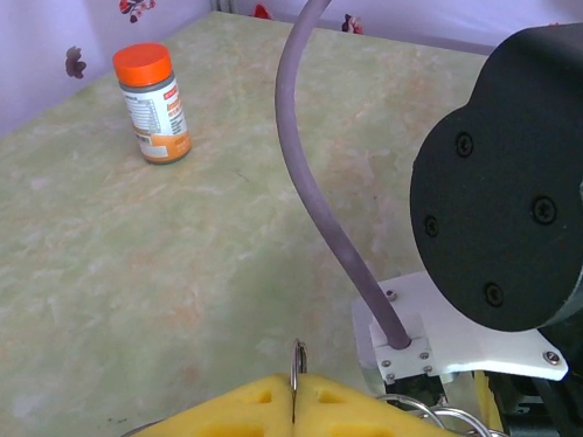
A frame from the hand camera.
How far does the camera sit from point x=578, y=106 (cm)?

9.0 cm

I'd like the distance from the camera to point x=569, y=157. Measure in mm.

91 mm

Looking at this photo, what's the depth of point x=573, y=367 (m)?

0.179 m

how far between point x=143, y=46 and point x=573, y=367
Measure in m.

0.422 m

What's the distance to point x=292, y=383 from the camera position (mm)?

84 mm

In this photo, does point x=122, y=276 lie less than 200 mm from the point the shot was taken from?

nope

